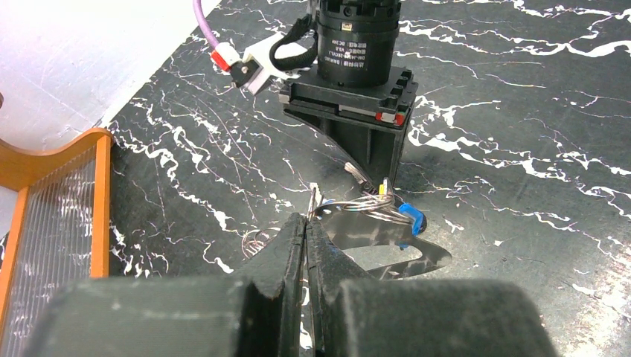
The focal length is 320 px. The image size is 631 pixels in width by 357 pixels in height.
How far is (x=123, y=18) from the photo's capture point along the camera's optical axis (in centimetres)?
53.7

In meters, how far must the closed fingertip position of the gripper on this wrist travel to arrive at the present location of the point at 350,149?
0.139

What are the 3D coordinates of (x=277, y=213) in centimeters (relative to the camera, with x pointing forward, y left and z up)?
(34.5, 3.5, -3.4)

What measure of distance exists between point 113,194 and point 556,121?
543mm

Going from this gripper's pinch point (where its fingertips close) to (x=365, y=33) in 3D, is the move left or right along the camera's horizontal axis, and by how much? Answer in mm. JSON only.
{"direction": "right", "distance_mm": 39}

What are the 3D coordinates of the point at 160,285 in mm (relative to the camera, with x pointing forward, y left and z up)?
(33, 15, -11)

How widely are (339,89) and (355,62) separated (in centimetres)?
2.1

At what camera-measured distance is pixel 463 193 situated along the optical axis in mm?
281

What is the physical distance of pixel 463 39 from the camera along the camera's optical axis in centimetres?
35.7

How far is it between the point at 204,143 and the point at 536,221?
1.267ft

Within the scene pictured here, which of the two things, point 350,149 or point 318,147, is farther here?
point 318,147

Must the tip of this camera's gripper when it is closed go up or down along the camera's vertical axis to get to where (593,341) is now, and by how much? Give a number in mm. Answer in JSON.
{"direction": "down", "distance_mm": 86}

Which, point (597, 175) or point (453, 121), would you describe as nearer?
point (597, 175)

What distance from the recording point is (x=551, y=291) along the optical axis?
22.6 cm

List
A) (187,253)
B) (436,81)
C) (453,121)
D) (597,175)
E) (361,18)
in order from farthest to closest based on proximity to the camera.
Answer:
(187,253) > (436,81) > (453,121) > (597,175) > (361,18)

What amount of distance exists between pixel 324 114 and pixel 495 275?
180 mm

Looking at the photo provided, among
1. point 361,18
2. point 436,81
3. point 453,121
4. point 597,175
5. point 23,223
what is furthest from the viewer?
point 23,223

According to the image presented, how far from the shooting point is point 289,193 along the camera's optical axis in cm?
35.1

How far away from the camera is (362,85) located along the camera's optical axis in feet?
0.763

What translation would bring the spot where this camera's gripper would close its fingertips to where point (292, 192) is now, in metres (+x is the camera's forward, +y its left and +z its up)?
(0.200, 0.016, 0.006)

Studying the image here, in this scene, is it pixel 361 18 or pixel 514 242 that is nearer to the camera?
pixel 361 18

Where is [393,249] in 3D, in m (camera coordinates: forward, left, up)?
(0.281, -0.073, -0.059)

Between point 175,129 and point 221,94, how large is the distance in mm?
87

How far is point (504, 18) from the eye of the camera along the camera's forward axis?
0.349m

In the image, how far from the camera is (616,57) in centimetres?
28.4

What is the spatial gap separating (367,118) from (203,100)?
33.2cm

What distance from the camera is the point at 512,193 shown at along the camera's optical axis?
26.6 centimetres
